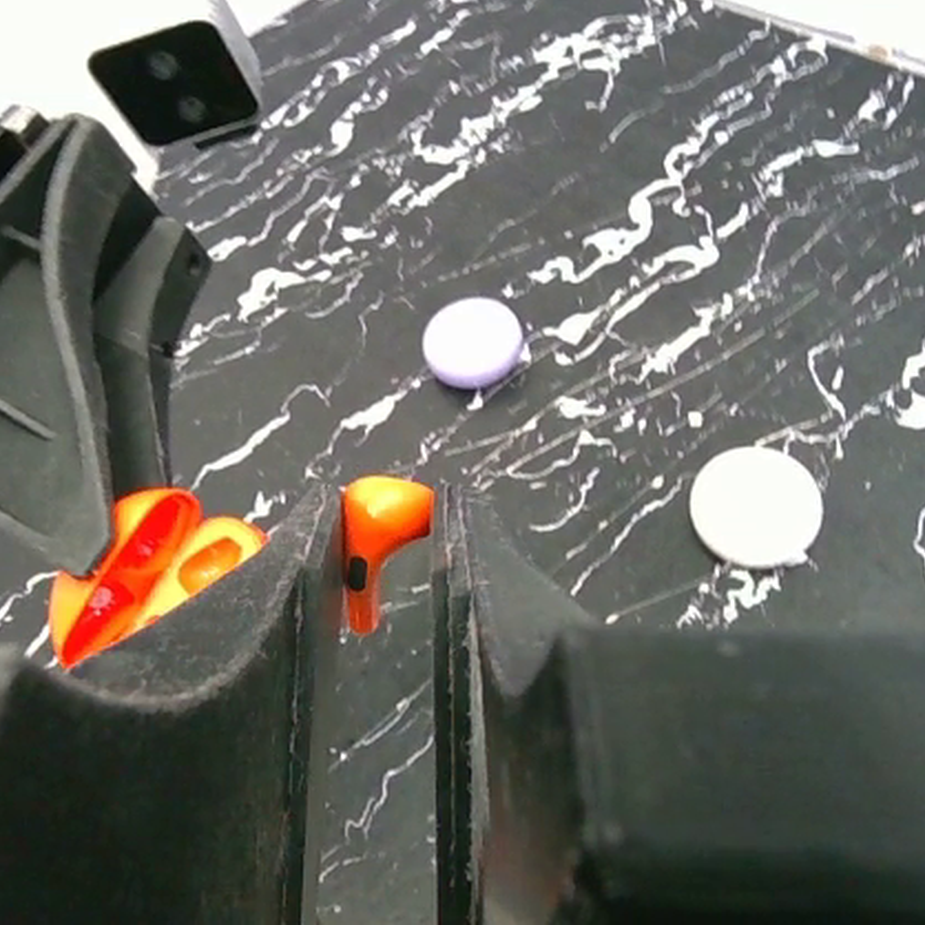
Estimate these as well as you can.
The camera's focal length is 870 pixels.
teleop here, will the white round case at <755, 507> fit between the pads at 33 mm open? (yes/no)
No.
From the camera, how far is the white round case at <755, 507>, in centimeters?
About 34.4 cm.
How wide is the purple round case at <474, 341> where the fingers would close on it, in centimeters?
About 5.1 cm.
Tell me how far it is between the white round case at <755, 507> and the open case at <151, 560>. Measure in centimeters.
About 23.9 cm.
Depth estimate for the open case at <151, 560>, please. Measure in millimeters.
About 199 mm.
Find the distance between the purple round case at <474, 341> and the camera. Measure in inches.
About 16.6 in.
